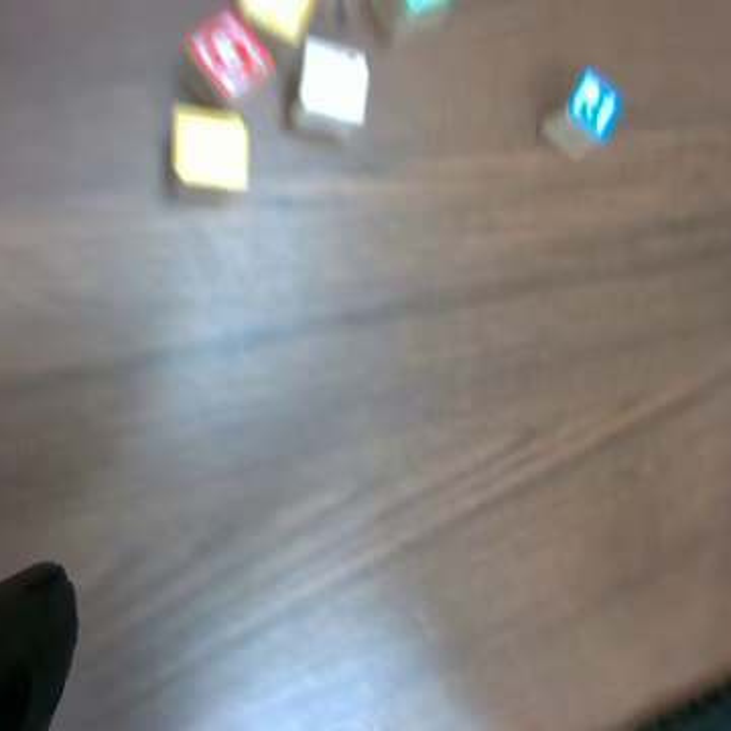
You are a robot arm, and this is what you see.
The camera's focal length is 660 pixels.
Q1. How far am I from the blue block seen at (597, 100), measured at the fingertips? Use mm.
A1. 350mm from the fingertips.

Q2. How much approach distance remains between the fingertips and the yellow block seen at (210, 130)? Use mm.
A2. Approx. 239mm.

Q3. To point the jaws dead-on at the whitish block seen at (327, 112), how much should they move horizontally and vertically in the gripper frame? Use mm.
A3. It's 39mm to the left and 43mm up.

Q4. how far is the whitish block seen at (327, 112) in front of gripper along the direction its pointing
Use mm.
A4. I'd say 266mm.

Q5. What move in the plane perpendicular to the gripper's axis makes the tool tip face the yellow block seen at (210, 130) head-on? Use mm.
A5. Move 88mm to the left and 38mm up.

